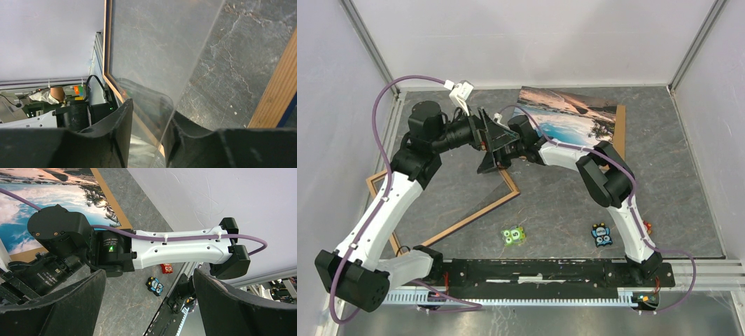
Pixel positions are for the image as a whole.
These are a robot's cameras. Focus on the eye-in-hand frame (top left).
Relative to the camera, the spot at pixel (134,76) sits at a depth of 33.2 centimetres.
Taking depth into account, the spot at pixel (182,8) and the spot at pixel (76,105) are 33.3 centimetres apart.
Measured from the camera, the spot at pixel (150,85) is 27.9 centimetres away.
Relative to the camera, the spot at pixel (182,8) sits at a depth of 19.5 centimetres.
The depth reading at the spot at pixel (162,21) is 23.3 centimetres.
